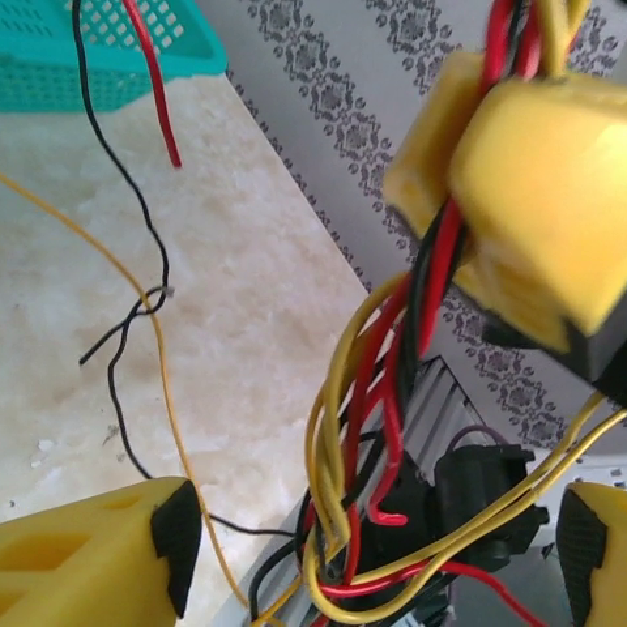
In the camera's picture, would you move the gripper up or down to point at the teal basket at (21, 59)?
up
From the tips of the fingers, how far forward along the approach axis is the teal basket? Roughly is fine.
around 219 mm
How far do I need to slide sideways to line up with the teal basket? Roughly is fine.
left by 181 mm
